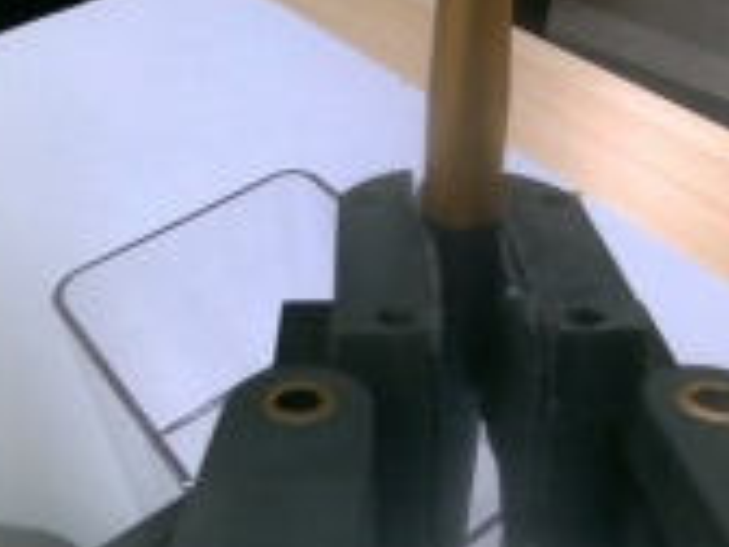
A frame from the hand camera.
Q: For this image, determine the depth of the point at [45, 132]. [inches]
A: About 16.2 in.
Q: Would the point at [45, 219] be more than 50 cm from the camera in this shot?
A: No.
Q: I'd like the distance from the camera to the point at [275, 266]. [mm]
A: About 214 mm.
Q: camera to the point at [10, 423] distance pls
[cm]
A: About 29.1 cm.
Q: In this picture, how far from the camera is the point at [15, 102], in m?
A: About 0.432 m.
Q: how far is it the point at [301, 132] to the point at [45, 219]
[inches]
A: About 4.3 in.
